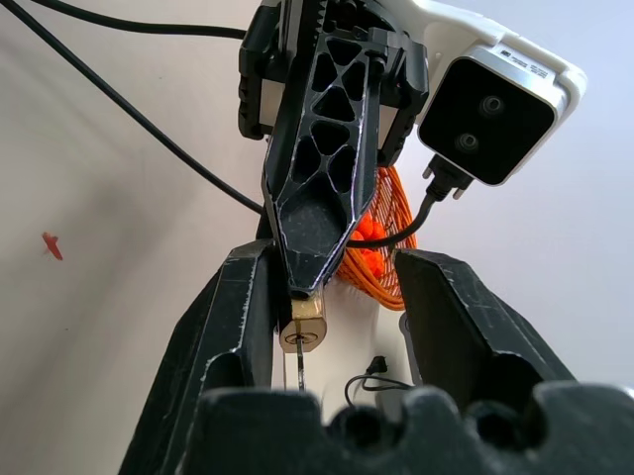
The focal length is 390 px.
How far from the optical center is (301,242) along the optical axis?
0.091 metres

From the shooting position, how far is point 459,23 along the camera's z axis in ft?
0.461

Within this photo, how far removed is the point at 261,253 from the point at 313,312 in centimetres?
1.8

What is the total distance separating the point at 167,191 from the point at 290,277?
0.233 meters

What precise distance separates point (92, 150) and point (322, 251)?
21.5 cm

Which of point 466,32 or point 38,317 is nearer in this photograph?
point 466,32

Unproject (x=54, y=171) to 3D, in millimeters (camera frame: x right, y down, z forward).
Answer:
(-145, -37, 218)

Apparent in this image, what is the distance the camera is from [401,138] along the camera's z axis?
0.488 ft

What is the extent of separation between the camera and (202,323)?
66 mm

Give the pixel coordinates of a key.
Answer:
(299, 358)

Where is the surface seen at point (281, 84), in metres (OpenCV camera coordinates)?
(-0.010, -0.051, 0.130)

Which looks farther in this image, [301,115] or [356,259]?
[356,259]

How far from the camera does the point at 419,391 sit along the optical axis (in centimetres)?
6.0

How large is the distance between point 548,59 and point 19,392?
10.32 inches

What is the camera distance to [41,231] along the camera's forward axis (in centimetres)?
20.2

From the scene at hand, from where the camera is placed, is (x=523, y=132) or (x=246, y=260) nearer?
(x=246, y=260)

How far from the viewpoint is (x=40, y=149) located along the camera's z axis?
0.701ft

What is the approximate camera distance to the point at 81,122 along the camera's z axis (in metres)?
0.242
